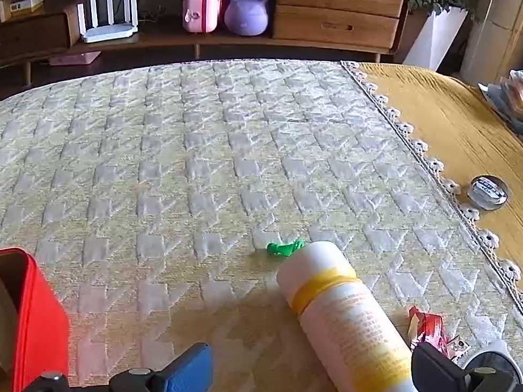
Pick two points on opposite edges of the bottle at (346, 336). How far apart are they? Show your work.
True span ~ 4.3 cm
Edges: (316, 355), (385, 314)
Span in pixels = sqrt((385 - 316)**2 + (355 - 314)**2) = 80 px
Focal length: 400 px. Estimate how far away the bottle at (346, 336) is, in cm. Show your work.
Depth = focal length * true span / span in pixels = 400 * 4.3 / 80 = 21.5 cm
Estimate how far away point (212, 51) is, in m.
1.501
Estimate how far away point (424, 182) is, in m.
0.372
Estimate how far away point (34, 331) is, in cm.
16.7
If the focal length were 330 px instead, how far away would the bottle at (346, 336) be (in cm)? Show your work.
Depth = focal length * true span / span in pixels = 330 * 4.3 / 80 = 17.7 cm
